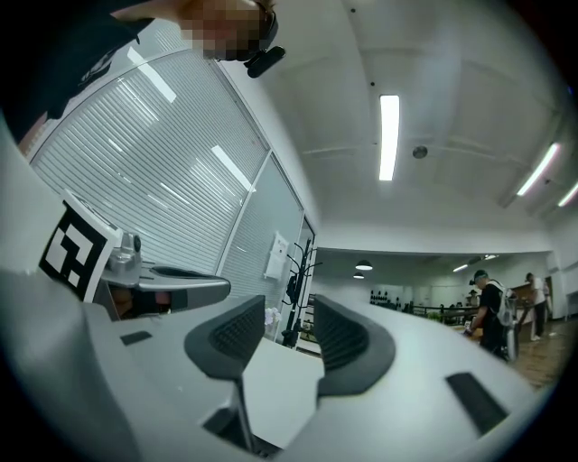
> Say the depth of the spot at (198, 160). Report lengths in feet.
approx. 2.1 feet
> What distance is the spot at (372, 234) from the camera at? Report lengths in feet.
approx. 8.2 feet
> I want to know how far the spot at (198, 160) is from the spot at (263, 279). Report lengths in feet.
approx. 3.5 feet
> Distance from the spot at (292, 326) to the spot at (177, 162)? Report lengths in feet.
approx. 5.0 feet
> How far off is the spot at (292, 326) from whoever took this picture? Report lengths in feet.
approx. 3.7 feet
